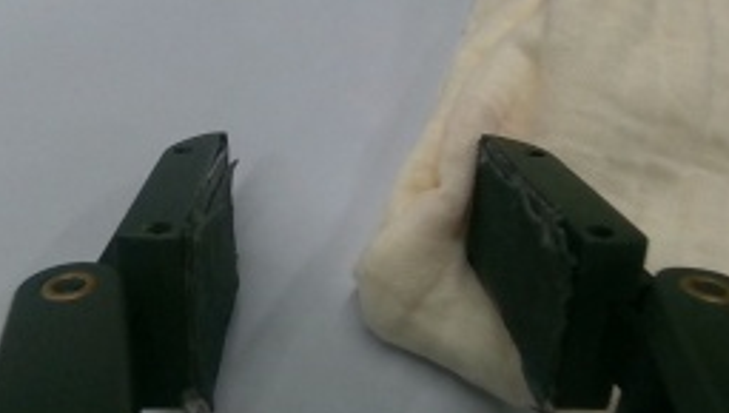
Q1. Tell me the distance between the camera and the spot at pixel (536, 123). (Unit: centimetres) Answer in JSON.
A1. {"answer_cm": 12.1}

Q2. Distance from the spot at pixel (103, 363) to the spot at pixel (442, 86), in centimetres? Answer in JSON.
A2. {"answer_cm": 8.7}

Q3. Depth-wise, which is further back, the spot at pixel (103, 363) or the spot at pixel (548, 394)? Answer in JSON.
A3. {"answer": "spot at pixel (548, 394)"}

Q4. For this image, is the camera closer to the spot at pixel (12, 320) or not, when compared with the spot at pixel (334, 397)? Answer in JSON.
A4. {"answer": true}

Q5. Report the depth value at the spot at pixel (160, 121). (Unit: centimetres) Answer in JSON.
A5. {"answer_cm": 11.6}

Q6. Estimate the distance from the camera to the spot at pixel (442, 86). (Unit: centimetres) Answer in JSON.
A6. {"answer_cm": 12.5}

